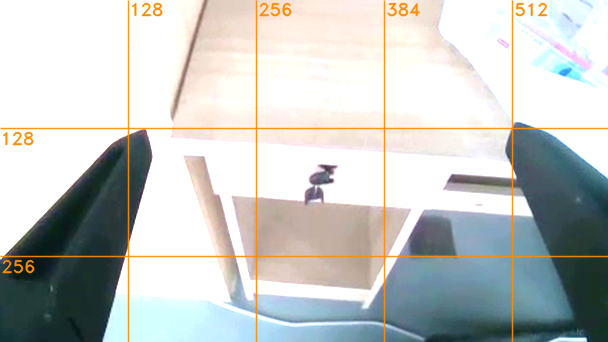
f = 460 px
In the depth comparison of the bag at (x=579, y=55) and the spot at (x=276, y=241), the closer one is the bag at (x=579, y=55).
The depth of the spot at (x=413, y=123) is 52.2 cm.
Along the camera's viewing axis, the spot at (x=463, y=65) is 57.6 cm out.
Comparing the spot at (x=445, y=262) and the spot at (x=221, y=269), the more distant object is the spot at (x=445, y=262).
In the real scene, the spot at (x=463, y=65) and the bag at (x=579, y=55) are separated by 12.7 cm, point to point.
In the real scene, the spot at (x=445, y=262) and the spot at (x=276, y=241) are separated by 44.0 cm, point to point.
